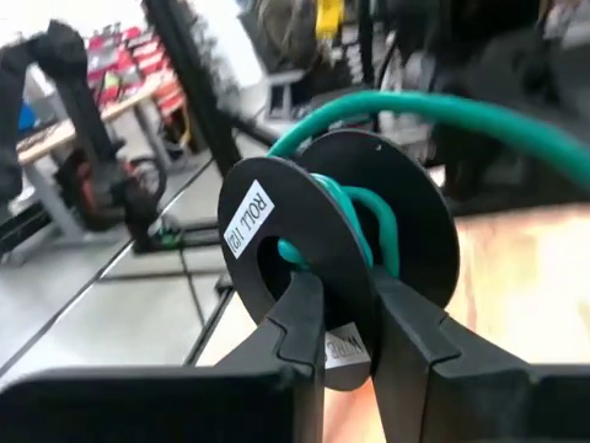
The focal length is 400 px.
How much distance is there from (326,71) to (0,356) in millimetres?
2374

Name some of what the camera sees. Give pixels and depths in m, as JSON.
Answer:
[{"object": "black spool", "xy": [334, 240], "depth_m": 0.088}]

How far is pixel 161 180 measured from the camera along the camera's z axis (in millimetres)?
3307

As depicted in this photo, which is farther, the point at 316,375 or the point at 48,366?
the point at 48,366

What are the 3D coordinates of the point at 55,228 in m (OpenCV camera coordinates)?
(-1.936, 0.055, 3.230)

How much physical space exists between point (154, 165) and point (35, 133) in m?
0.88

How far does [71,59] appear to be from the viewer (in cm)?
62.7

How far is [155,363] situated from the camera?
5.428 feet

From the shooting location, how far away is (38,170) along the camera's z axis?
2.82 meters

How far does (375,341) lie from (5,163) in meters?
0.59

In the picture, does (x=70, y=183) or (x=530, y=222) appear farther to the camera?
(x=70, y=183)

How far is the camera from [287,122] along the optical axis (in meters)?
2.72

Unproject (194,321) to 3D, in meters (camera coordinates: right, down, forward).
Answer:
(-0.454, 0.455, 1.813)

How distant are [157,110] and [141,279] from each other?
6.655 feet

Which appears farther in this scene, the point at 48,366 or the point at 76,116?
the point at 48,366

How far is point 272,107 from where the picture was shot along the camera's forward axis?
2.71 meters

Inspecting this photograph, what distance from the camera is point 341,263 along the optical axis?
89mm

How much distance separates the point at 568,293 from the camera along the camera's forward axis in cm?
39.4
